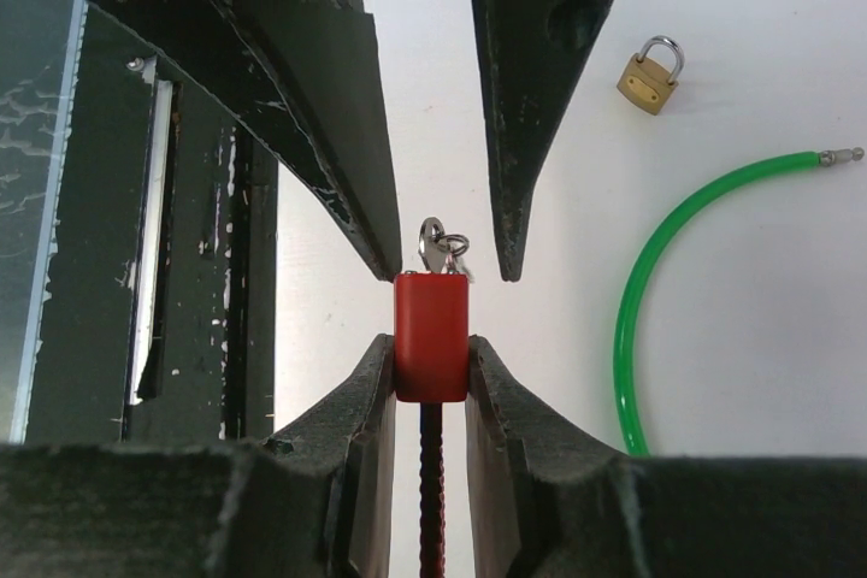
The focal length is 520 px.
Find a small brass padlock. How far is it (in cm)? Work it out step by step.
Position in the image: (647, 84)
Endpoints: (631, 57), (676, 87)
Apparent size = √((676 - 631)² + (87 - 57)²) = 54 px
True size ≈ 3.7 cm
Depth = focal length · true size / apparent size = 520 · 3.7 / 54 = 35.6 cm
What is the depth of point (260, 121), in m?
0.096
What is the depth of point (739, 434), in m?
0.315
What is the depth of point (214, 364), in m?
0.324
